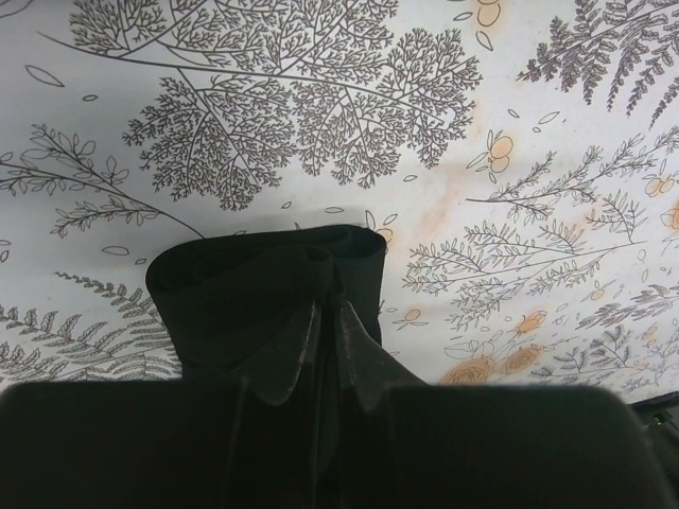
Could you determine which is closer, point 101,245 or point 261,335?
point 101,245

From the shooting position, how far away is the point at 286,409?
0.203 feet

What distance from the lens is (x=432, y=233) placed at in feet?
0.62

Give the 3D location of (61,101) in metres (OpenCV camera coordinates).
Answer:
(-0.076, -0.044, 0.116)

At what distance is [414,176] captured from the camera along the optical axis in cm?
16.6

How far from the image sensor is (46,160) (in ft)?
0.41

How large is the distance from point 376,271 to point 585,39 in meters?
0.12

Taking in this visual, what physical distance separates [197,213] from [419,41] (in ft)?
0.31

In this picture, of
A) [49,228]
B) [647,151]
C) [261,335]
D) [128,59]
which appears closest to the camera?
[128,59]

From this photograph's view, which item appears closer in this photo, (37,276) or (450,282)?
(37,276)

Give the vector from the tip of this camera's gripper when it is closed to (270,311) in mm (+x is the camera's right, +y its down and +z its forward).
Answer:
(-23, 3, 19)

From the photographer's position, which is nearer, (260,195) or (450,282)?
(260,195)

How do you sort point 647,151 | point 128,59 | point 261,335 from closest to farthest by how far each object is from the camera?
point 128,59, point 261,335, point 647,151

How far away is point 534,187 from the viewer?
0.19m

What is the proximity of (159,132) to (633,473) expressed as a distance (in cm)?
13.6

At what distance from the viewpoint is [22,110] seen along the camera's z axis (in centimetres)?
11.5

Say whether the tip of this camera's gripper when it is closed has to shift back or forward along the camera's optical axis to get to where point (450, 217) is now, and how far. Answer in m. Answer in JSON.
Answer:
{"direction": "forward", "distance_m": 0.035}

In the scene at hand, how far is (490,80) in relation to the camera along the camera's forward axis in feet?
0.49

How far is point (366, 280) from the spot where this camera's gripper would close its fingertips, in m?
0.02

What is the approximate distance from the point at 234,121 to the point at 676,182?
0.23 meters

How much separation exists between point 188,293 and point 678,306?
0.34 metres

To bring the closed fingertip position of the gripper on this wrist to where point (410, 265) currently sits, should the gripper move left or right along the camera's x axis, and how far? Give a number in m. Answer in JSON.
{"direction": "right", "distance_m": 0.038}

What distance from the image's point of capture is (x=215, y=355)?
0.17 m

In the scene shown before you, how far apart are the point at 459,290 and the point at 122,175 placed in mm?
165

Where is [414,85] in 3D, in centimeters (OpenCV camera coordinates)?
(2.9, -6.0, 14.3)

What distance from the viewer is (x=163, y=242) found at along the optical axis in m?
0.15

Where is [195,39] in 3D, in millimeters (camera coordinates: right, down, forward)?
(-38, -62, 117)
